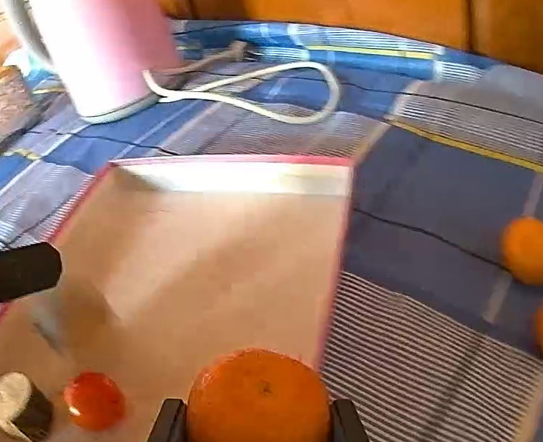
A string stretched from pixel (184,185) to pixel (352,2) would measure 304 mm.
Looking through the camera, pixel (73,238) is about 294 mm away.
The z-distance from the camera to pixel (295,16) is 515 mm.
